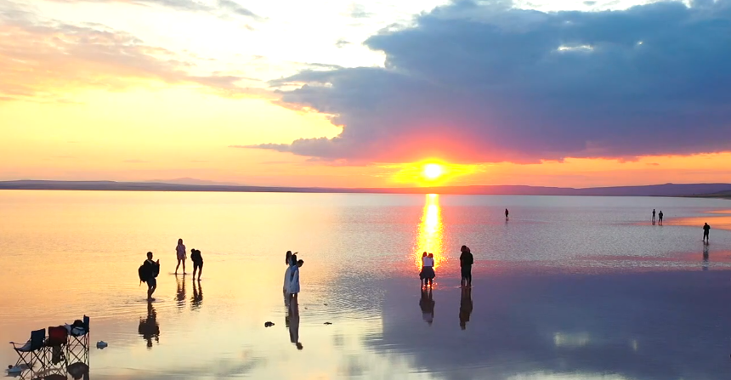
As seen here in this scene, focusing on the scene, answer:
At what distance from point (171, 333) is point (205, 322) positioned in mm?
1744

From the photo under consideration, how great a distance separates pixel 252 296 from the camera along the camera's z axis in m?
24.9

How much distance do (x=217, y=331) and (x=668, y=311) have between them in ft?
47.0

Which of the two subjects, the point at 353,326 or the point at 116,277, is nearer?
the point at 353,326

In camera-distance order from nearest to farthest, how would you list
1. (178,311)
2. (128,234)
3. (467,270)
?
(178,311), (467,270), (128,234)

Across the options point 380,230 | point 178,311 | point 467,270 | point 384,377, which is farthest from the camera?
point 380,230

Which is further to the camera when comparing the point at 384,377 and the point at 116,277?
the point at 116,277

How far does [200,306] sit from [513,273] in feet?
55.3

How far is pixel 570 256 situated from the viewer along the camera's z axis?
42980mm

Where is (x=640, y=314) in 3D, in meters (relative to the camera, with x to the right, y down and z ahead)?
(8.63, 3.93, 21.05)

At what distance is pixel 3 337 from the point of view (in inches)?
678

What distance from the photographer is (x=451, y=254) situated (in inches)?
1784

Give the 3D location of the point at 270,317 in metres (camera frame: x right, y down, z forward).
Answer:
(-2.94, 3.95, 20.26)

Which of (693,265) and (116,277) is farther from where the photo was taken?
(693,265)

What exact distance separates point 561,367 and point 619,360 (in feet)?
5.31

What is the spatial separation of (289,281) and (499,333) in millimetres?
7651

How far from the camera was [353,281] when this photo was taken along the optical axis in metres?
29.4

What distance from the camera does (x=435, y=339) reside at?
1715 cm

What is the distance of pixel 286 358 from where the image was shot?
49.7 ft

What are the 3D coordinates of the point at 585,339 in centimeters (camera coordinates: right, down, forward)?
(570, 389, 1734)

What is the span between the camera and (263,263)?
37657 mm

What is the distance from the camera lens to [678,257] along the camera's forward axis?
4228cm

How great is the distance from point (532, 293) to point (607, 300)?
280 centimetres
